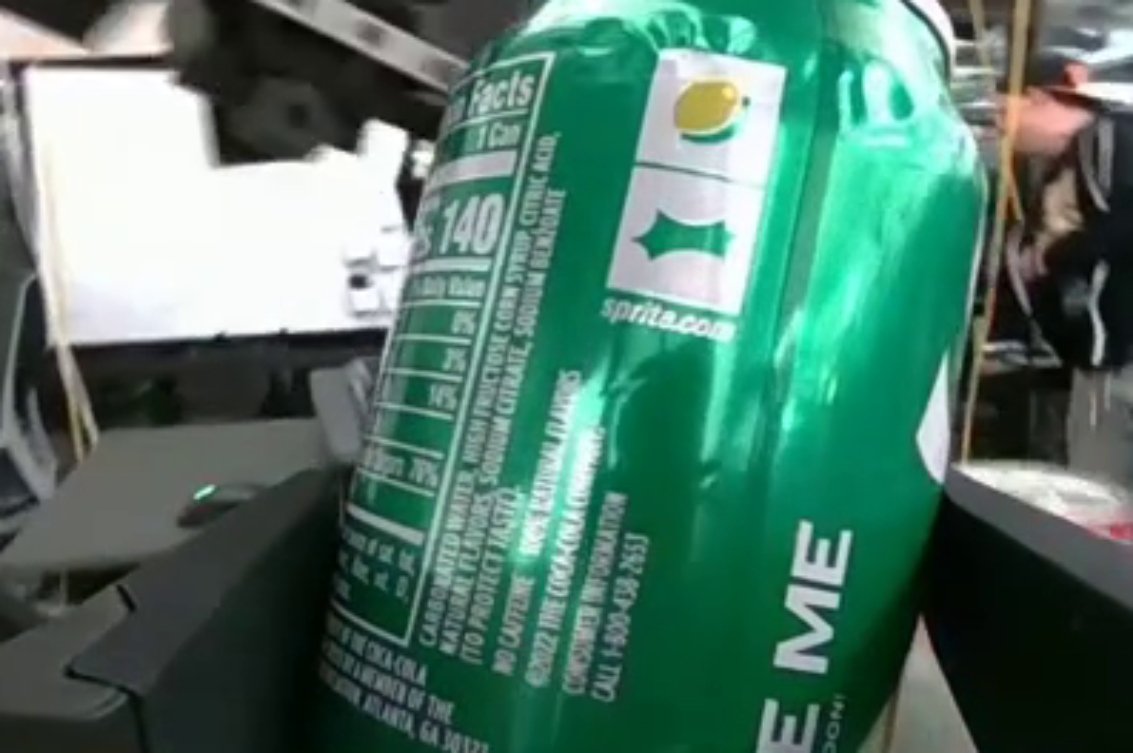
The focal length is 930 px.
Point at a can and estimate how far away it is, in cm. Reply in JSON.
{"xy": [660, 403], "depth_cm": 7.7}
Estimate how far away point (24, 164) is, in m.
2.888
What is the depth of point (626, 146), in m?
0.081
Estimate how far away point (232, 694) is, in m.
0.075
